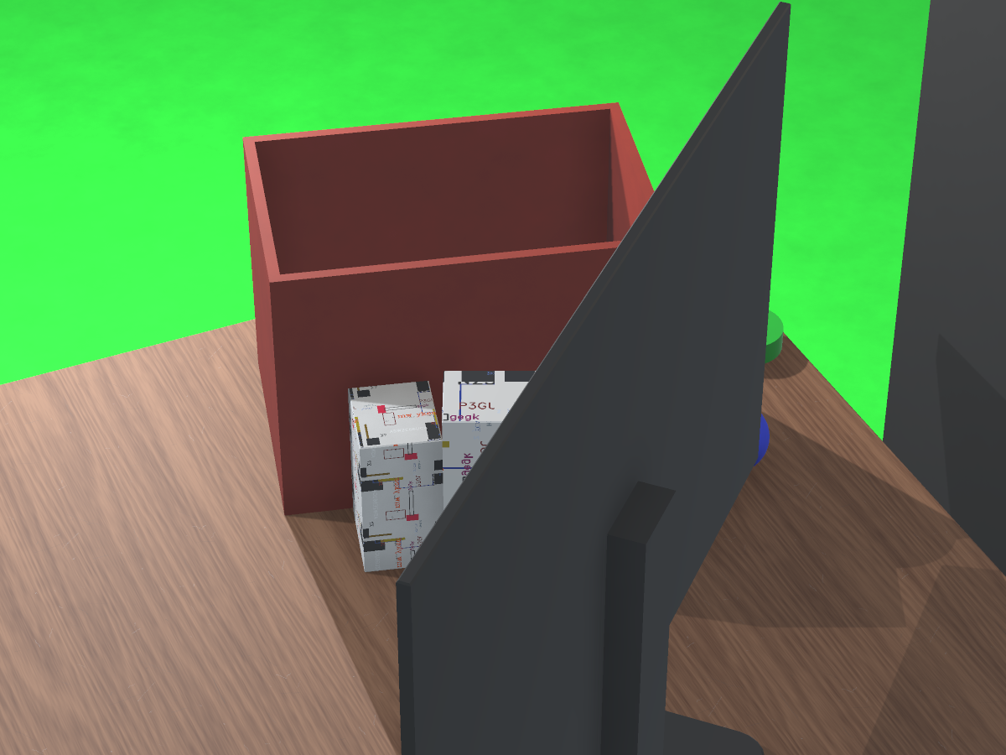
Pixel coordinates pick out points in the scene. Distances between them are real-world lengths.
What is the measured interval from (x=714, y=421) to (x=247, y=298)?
1.62m

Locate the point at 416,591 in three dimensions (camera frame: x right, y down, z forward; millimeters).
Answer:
(-43, 105, 1320)

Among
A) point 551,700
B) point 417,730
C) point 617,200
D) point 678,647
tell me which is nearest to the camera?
point 417,730

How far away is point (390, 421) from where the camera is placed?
6.498ft

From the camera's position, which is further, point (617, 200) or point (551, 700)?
point (617, 200)

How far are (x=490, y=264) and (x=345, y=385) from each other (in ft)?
0.48

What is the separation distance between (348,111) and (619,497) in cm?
216.4

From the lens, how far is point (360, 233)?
216.8 centimetres

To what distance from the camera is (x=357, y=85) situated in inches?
149.51

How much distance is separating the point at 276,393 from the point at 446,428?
154 mm

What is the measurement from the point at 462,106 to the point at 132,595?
1.84 m

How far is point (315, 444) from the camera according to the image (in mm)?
2044

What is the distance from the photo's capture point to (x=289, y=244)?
85.13 inches

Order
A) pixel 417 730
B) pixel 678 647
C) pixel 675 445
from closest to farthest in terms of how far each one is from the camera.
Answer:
pixel 417 730, pixel 675 445, pixel 678 647

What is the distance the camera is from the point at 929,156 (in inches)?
98.30

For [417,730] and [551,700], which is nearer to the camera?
[417,730]

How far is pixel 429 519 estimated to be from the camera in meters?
2.01

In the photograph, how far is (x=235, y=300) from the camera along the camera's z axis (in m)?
3.38

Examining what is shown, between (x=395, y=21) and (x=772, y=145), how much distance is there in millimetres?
2190

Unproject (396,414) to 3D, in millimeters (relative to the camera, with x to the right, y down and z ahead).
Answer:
(-78, 28, 1987)

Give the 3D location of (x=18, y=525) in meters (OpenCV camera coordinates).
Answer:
(-0.373, 0.114, 2.071)

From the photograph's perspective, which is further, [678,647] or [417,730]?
[678,647]

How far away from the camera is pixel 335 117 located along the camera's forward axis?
3.73 metres
